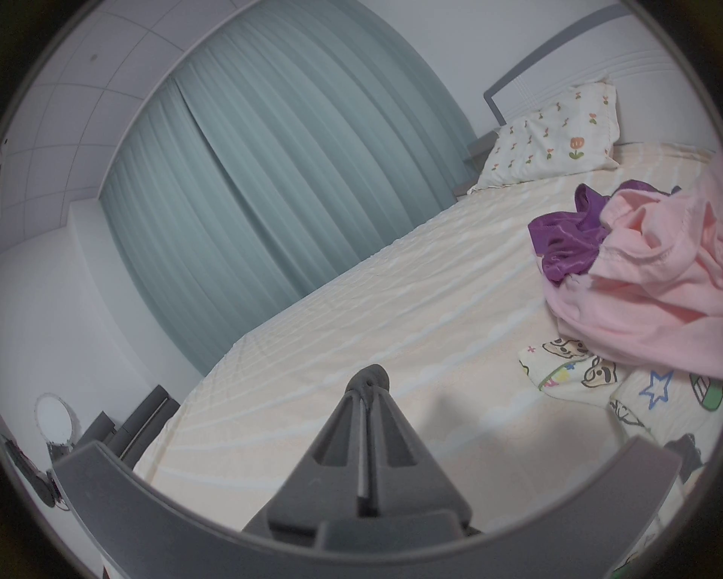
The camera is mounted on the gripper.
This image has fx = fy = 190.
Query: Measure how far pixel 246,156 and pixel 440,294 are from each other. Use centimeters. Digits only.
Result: 147.1
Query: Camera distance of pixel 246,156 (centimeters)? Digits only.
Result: 103.5
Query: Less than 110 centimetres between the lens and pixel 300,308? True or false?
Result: true
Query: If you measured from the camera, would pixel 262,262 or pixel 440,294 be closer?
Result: pixel 440,294
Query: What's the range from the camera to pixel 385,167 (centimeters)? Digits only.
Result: 108.7
